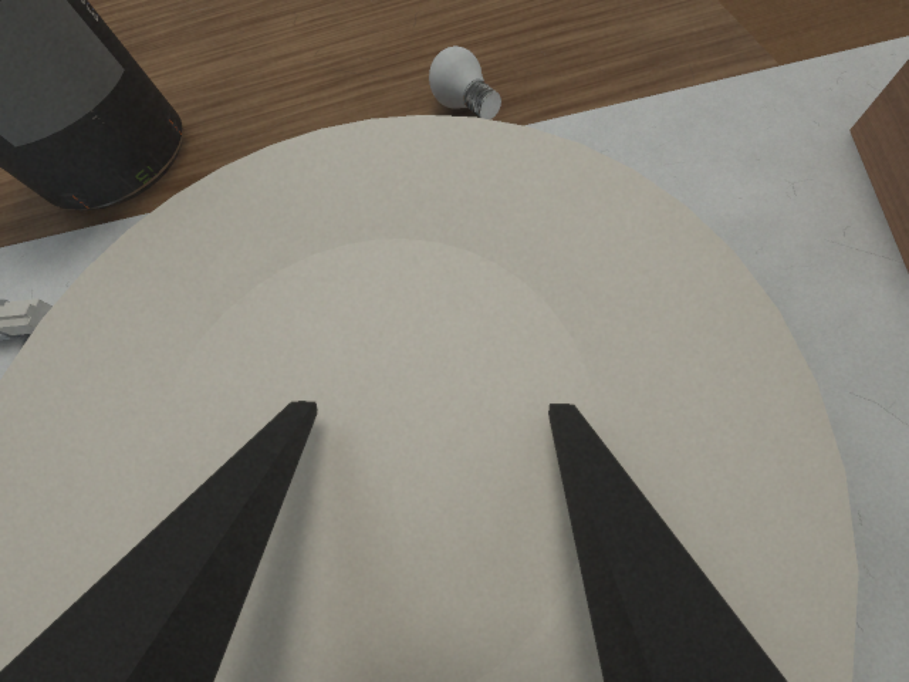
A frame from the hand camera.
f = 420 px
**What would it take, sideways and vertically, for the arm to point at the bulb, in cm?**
1 centimeter to the right and 9 centimeters up.

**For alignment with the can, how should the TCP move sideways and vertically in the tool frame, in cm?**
14 centimeters to the left and 8 centimeters up.

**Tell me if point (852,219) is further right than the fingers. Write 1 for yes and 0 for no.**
1

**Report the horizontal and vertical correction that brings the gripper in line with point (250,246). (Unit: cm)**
8 centimeters to the left and 3 centimeters up.

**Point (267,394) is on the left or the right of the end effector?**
Left.

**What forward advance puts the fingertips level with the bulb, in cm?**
Approximately 11 centimeters.

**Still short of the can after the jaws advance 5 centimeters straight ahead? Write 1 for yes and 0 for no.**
1

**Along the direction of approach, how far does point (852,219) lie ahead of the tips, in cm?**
Approximately 5 centimeters.

